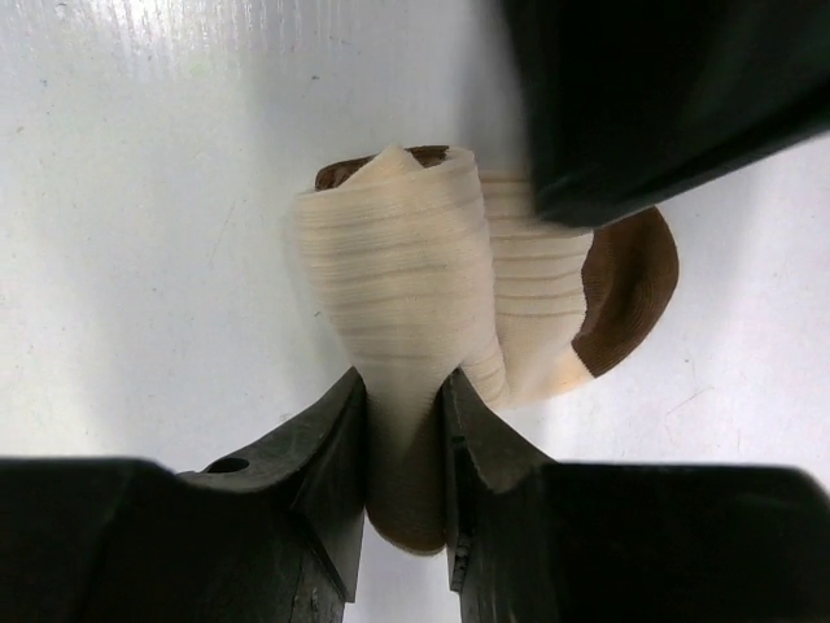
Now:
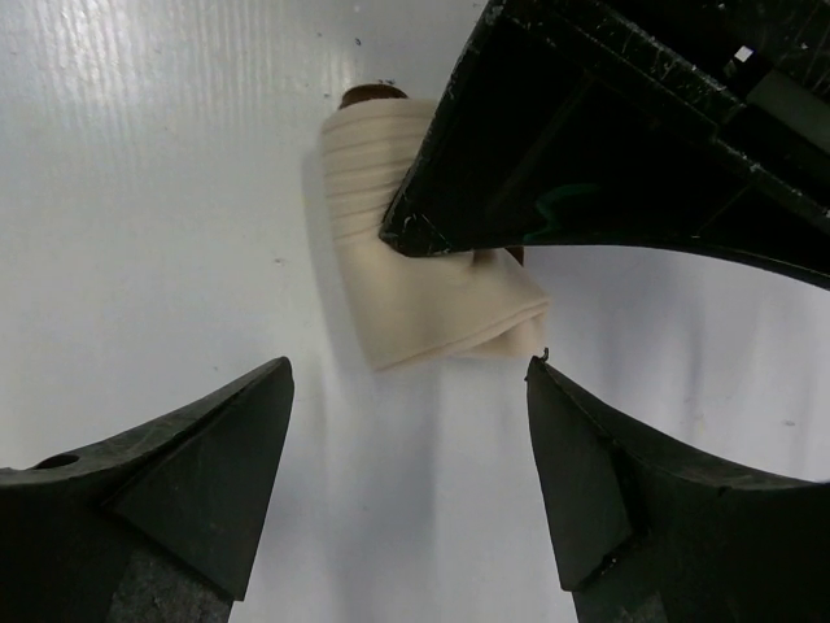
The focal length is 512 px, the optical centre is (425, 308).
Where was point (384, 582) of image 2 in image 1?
out of view
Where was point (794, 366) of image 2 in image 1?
out of view
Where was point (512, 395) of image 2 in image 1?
hidden
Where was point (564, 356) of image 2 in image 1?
hidden
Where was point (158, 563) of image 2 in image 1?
on the gripper
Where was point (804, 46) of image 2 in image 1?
moved
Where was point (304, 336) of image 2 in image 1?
hidden
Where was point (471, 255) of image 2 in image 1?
moved
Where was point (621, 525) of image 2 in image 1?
on the gripper
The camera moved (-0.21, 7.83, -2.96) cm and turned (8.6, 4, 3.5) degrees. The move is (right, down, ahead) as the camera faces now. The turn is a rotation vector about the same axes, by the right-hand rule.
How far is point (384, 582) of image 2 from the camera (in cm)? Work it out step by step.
Match in image 1: out of view, so can't triangulate
Estimated depth ≈ 22.3 cm
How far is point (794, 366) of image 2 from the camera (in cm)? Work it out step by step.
Match in image 1: out of view, so can't triangulate
Estimated depth ≈ 27.0 cm
